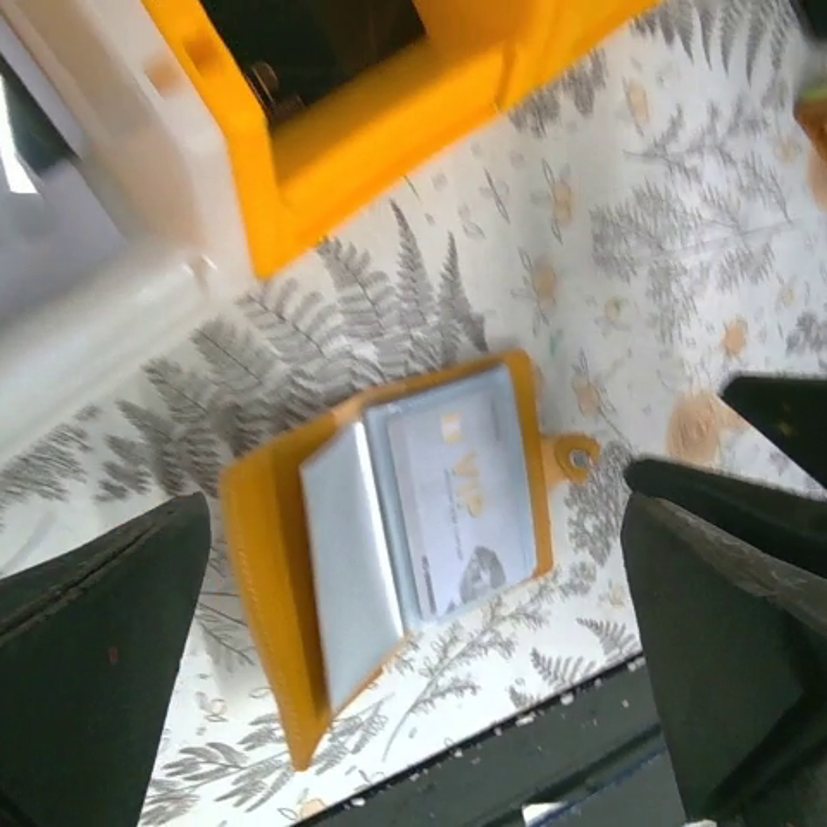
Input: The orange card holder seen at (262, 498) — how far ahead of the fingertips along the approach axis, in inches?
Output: approximately 1.6 inches
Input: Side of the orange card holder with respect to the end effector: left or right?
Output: left
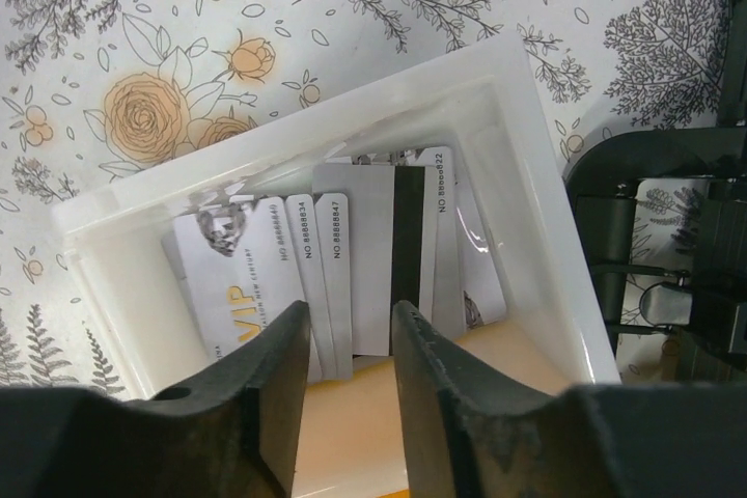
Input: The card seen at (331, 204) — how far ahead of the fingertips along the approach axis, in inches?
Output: approximately 2.4 inches
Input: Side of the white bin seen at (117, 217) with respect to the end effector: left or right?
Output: left
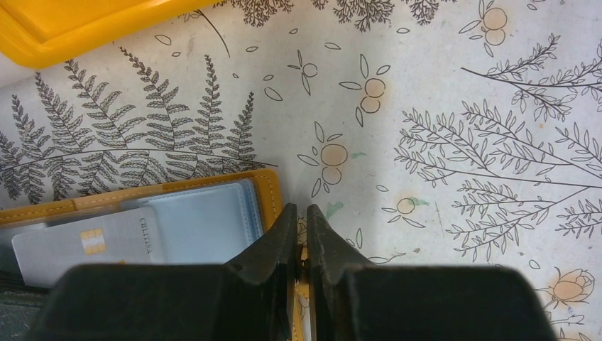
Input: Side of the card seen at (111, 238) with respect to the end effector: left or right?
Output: left
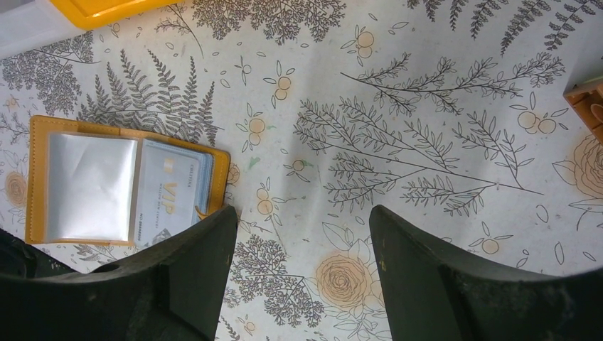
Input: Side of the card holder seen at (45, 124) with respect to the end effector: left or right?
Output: left
